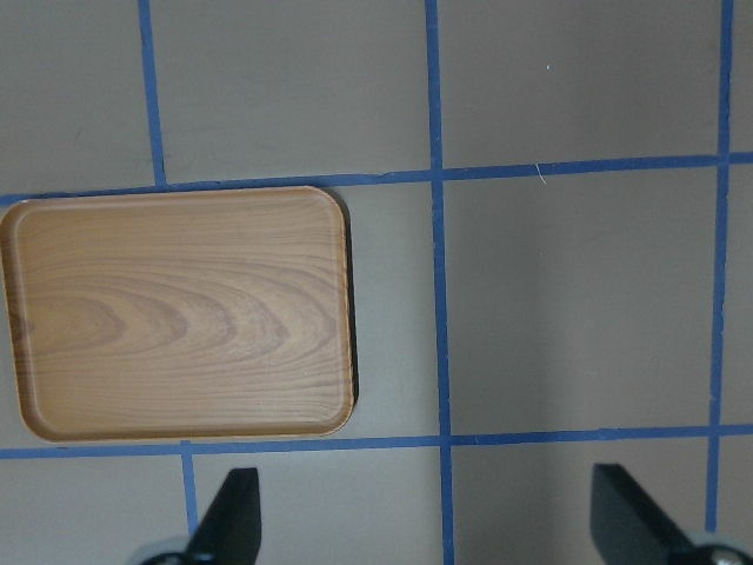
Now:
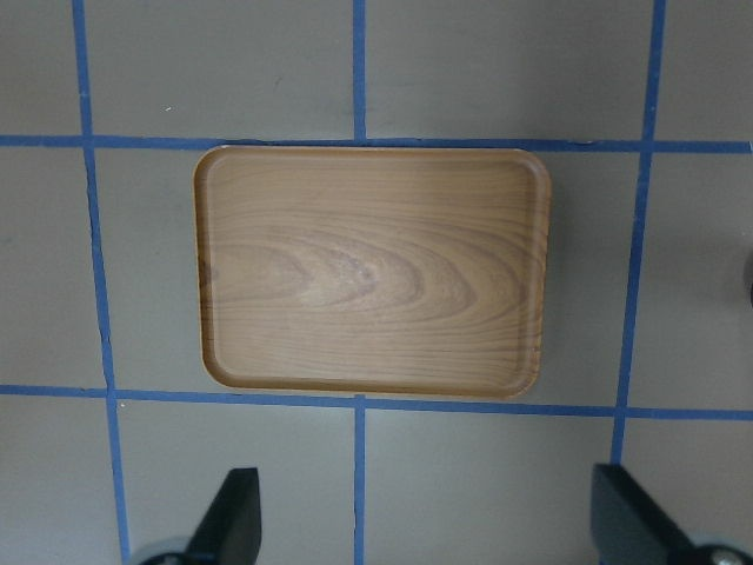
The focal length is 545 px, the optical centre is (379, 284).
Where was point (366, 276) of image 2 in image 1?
[178, 319]
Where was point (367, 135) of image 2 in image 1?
[168, 181]
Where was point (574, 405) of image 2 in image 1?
[399, 437]
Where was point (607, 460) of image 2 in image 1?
[439, 492]
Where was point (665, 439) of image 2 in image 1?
[494, 466]
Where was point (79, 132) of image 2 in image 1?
out of view
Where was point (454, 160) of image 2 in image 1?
[252, 200]
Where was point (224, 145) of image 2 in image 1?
[26, 200]
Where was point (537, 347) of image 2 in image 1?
[349, 380]
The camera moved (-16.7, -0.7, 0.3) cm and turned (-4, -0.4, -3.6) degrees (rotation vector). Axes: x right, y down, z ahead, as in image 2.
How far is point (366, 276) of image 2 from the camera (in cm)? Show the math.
In image 1: (178, 319)
Lens distortion: small
With the camera's turn undone = (178, 319) rotated by (4, 0.4, 3.6) degrees = (182, 268)
Disparity in x = 182 − 366 = -184 px
Pixels from centre = 182 − 379 = -197 px
Depth = (focal length × move right − pixels from centre × move ahead) ÷ disparity = (545 × (-16.7) − (-197) × 0.3) ÷ (-184) = (-9101.5 − (-59.1)) ÷ (-184) = -9042.4 ÷ (-184) = 49.1 cm
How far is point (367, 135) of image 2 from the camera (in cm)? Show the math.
In image 1: (168, 181)
Lens distortion: small
With the camera's turn undone = (168, 181) rotated by (4, 0.4, 3.6) degrees = (177, 128)
Disparity in x = 177 − 367 = -190 px
Pixels from centre = 177 − 379 = -202 px
Depth = (focal length × move right − pixels from centre × move ahead) ÷ disparity = (545 × (-16.7) − (-202) × 0.3) ÷ (-190) = (-9101.5 − (-60.6)) ÷ (-190) = -9040.9 ÷ (-190) = 47.6 cm
